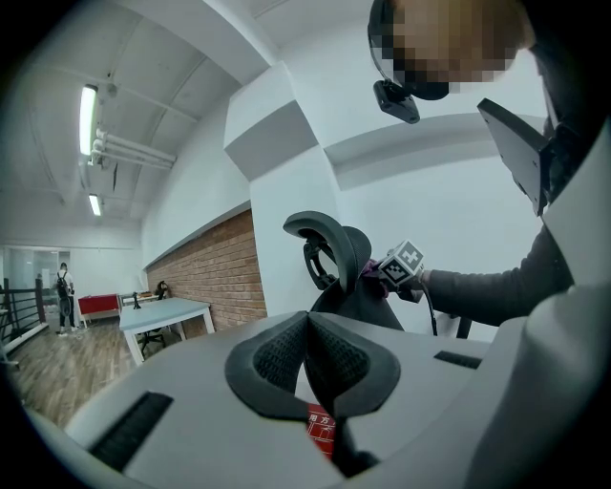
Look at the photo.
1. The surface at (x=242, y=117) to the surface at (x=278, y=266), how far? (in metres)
0.716 meters
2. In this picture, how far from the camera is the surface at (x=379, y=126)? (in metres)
0.433 meters
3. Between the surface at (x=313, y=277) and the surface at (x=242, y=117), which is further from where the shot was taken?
The surface at (x=242, y=117)
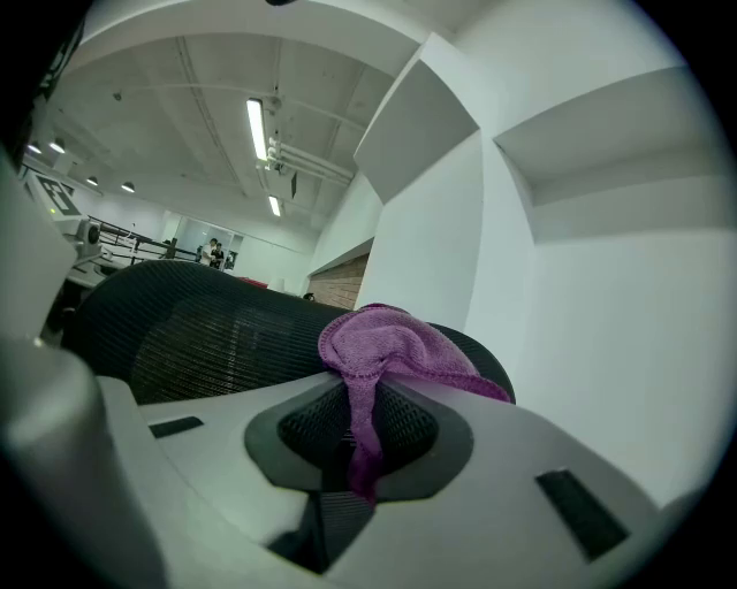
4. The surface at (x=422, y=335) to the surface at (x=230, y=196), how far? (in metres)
5.656 meters
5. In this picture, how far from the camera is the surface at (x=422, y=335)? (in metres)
0.113 meters
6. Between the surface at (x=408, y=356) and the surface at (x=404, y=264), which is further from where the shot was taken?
The surface at (x=404, y=264)
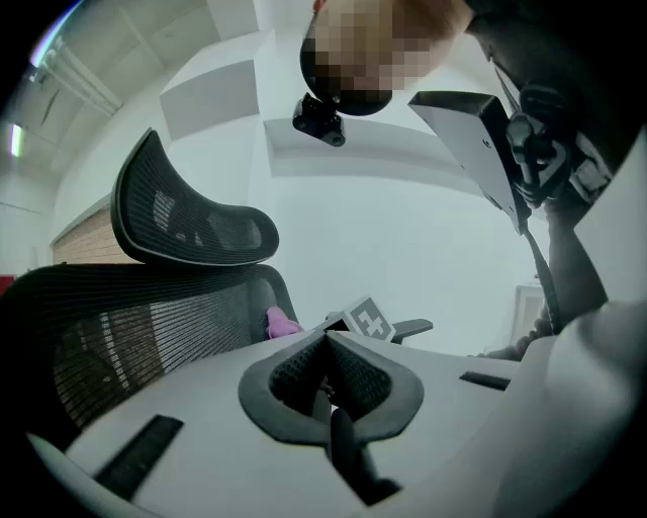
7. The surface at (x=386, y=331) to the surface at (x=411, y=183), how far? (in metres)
0.671 meters
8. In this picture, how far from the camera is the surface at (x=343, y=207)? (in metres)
0.563 meters
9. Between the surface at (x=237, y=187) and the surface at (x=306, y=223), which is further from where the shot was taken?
The surface at (x=306, y=223)
